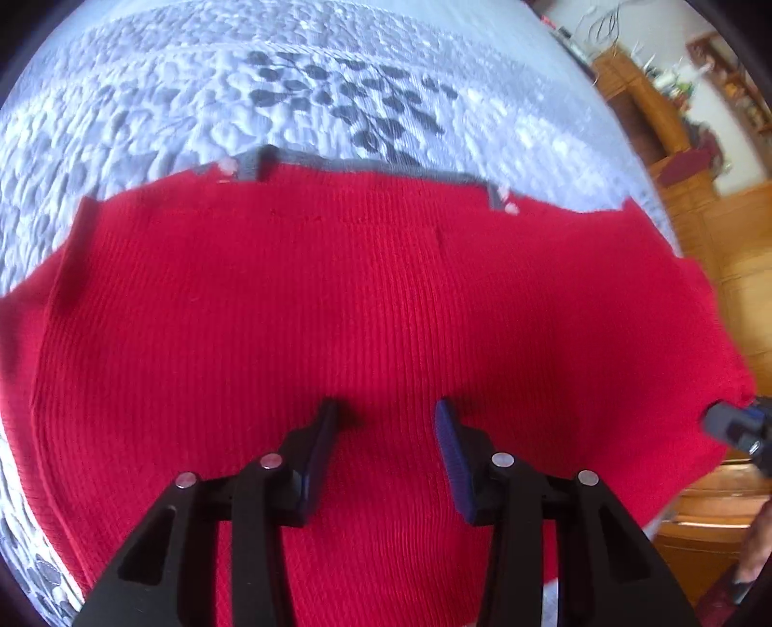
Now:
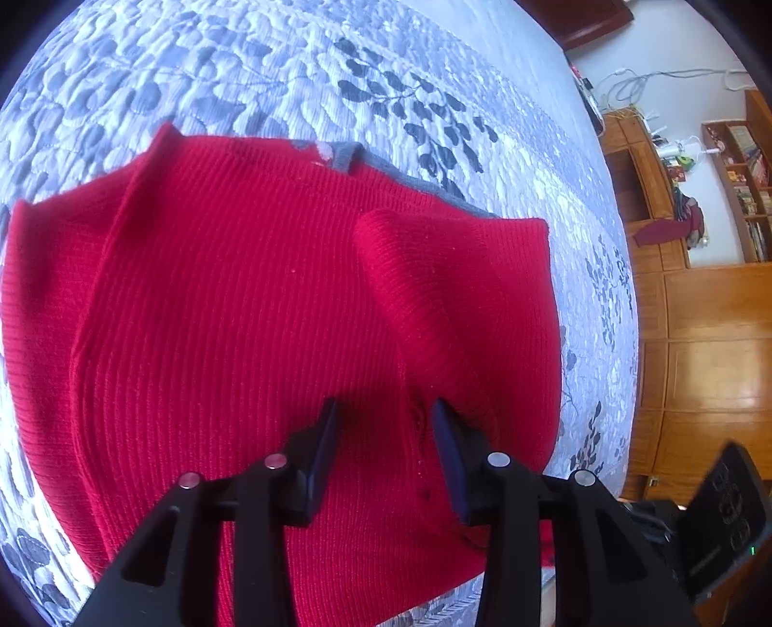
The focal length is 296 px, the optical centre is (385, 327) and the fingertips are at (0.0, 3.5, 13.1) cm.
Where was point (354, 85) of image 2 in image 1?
[268, 90]
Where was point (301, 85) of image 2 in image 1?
[209, 111]
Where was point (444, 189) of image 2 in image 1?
[390, 162]
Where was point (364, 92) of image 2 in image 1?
[279, 94]
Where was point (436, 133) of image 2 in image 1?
[374, 107]
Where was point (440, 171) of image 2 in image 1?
[383, 145]
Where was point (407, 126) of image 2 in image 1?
[334, 110]
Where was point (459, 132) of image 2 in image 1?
[405, 99]
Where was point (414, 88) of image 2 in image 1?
[341, 71]
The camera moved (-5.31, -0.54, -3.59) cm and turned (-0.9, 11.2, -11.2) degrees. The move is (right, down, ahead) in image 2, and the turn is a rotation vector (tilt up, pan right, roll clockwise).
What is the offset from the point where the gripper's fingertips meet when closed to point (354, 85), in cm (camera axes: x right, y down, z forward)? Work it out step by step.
Same point in image 1: (268, 90)
Lens distortion: too large to triangulate
Depth ≈ 16.6 cm
Right of the camera ≈ -2.3 cm
Down from the camera ≈ -18.2 cm
Offset = (right, down, depth) − fingertips = (-2.3, -18.2, 16.6) − (0.0, 3.5, 13.1) = (-2.3, -21.7, 3.5) cm
Would the fingertips close on that exact spot? no
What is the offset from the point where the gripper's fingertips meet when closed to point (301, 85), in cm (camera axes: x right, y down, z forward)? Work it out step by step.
Same point in image 1: (209, 111)
Lens distortion: too large to triangulate
Depth ≈ 14.1 cm
Right of the camera ≈ -5.5 cm
Down from the camera ≈ -16.0 cm
Offset = (right, down, depth) − fingertips = (-5.5, -16.0, 14.1) − (0.0, 3.5, 13.1) = (-5.5, -19.5, 1.0) cm
Would the fingertips close on that exact spot? no
